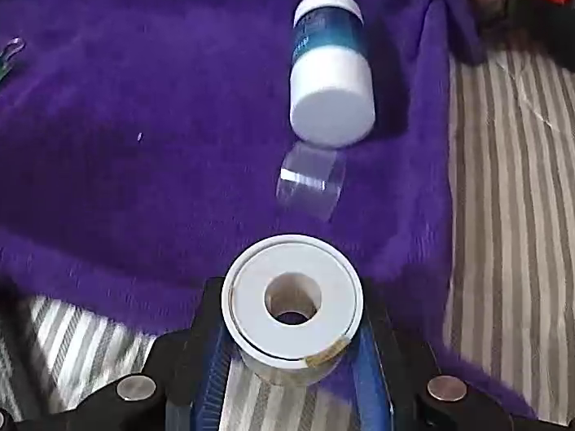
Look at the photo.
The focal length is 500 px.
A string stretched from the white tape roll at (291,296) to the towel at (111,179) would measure 5.4 in.
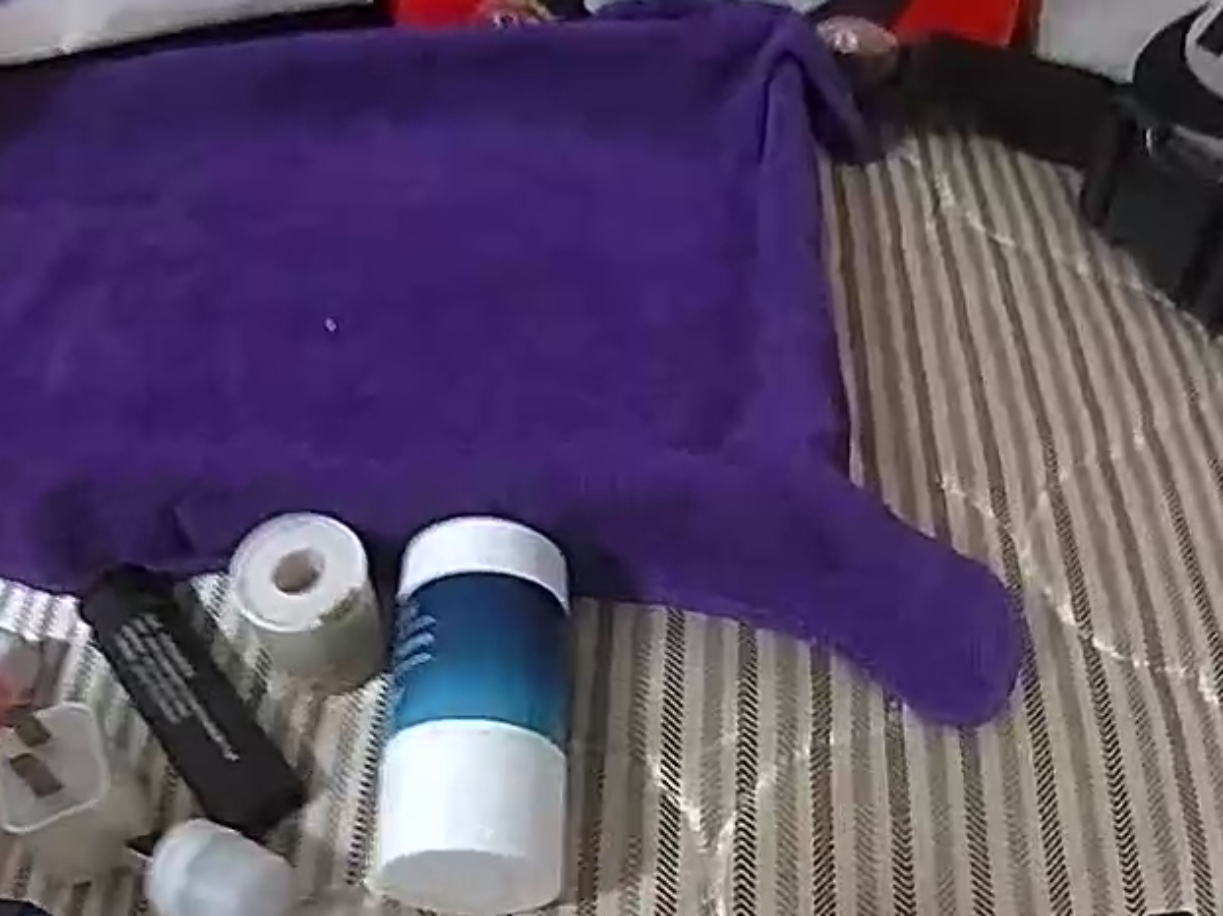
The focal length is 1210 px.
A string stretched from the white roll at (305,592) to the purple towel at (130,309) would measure 6.3 in.
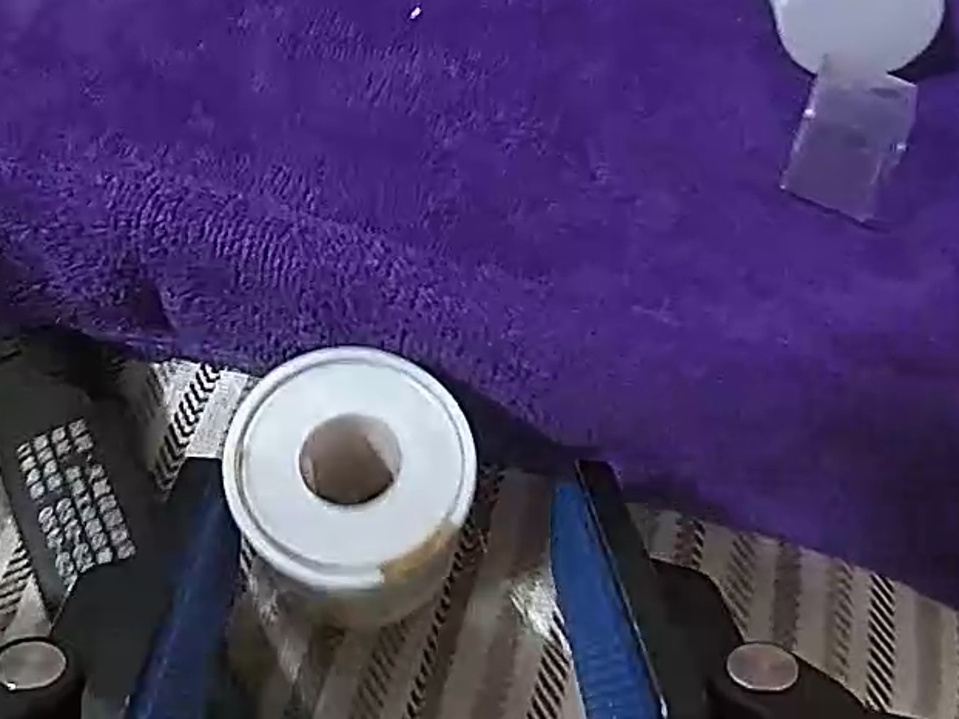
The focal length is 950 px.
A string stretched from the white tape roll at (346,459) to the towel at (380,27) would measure 4.2 in.
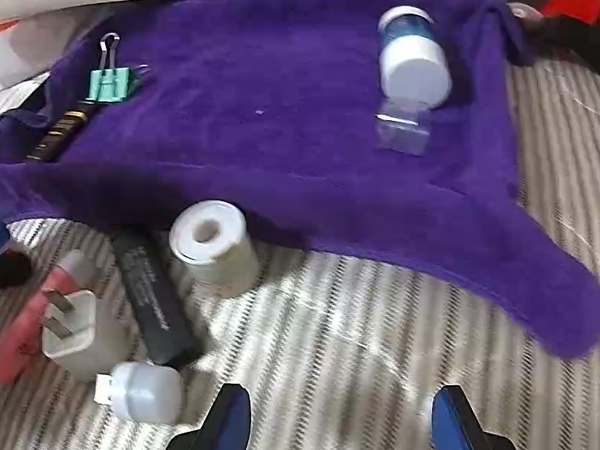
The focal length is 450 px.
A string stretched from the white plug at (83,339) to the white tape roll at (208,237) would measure 2.5 in.
